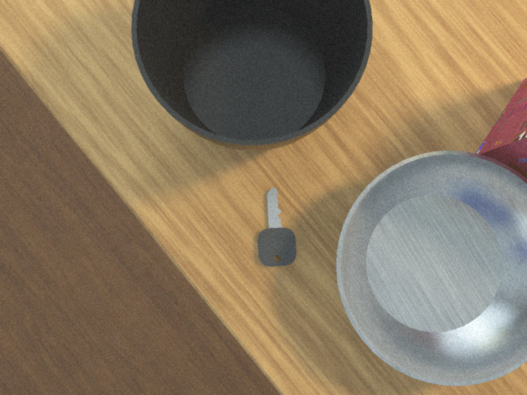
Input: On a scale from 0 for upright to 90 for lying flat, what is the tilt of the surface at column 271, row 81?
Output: 90 degrees
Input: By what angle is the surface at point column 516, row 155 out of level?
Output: 90 degrees
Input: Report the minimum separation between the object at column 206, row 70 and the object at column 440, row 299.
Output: 4.0 cm
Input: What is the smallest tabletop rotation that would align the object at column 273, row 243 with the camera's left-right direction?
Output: 87 degrees
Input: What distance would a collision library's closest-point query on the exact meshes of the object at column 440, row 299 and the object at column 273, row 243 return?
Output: 3.1 cm
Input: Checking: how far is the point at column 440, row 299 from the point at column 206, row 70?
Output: 19.2 cm
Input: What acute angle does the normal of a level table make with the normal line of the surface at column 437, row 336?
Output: 40 degrees
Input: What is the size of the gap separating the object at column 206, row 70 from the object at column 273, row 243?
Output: 2.4 cm
